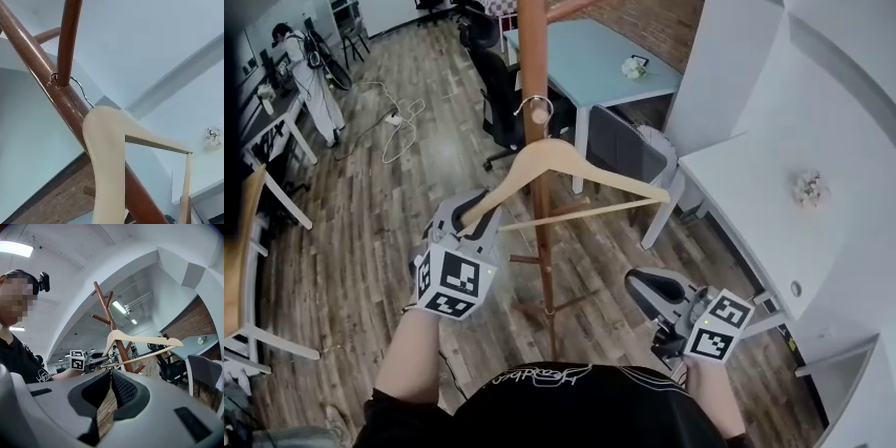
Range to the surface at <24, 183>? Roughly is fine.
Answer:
1.9 metres
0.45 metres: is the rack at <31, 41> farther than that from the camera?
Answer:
no
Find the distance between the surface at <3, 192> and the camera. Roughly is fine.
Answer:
2.2 metres
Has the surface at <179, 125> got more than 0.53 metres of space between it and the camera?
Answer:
yes
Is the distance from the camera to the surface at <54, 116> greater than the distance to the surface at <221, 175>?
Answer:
yes
